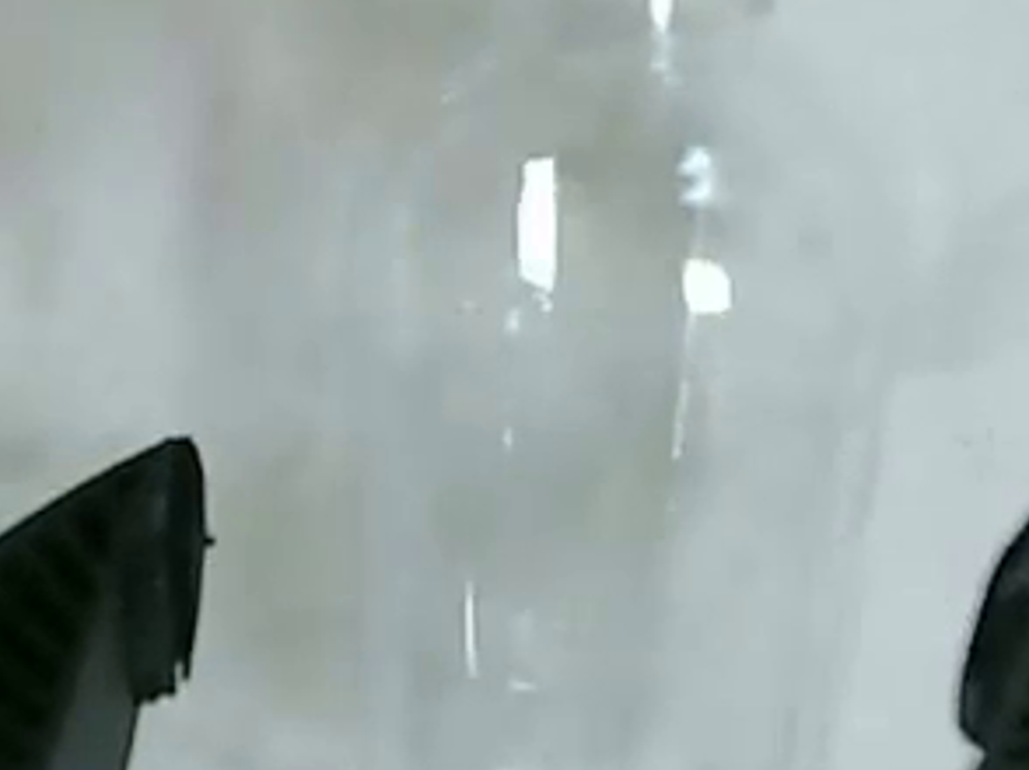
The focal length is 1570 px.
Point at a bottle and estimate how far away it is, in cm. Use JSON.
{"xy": [617, 334], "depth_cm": 14.9}
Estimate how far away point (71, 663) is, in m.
0.109
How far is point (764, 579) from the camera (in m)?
0.162
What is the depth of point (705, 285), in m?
0.147
